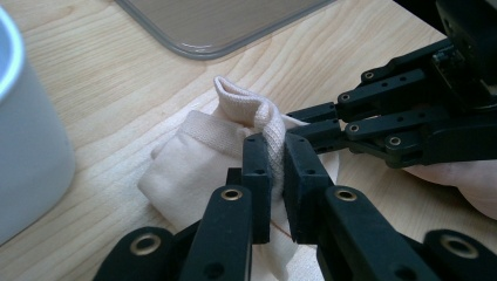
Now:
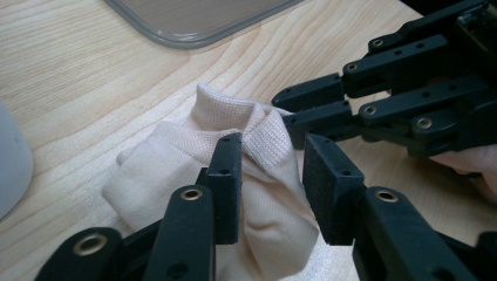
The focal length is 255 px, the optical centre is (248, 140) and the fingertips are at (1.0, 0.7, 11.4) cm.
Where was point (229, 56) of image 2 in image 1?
[242, 66]
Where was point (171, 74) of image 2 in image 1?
[190, 83]
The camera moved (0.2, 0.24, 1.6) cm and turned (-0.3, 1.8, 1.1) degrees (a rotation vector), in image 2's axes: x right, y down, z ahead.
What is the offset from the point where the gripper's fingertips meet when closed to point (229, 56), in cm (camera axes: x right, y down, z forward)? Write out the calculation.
Same point in image 1: (242, 66)
Lens distortion: small, but the shift is too small to rely on once the turn is undone
Estimated depth ≈ 19.7 cm
Right of the camera = (x - centre x) × depth / focal length = (229 - 248) × 19.7 / 255 = -1.5 cm
Down from the camera = (y - centre y) × depth / focal length = (56 - 140) × 19.7 / 255 = -6.5 cm
From the fingertips = (right, down, depth) - fingertips = (-1.5, -6.5, 19.7) - (1.0, 0.7, 11.4) = (-2.5, -7.2, 8.3) cm
If I closed now, would that point be between the fingertips? no
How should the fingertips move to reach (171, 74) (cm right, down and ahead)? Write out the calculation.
Same point in image 1: (190, 83)
Lens distortion: small
With the camera's turn undone = (190, 83) rotated by (0.3, -1.8, -1.1) degrees = (180, 82)
Disparity in x = 180 - 171 = 9 px, too small to triangulate
Estimated depth ≈ 17.2 cm
Right of the camera = (x - centre x) × depth / focal length = (171 - 248) × 17.2 / 255 = -5.2 cm
Down from the camera = (y - centre y) × depth / focal length = (74 - 140) × 17.2 / 255 = -4.5 cm
From the fingertips = (right, down, depth) - fingertips = (-5.2, -4.5, 17.2) - (1.0, 0.7, 11.4) = (-6.2, -5.2, 5.8) cm
If I closed now, would that point be between the fingertips? no
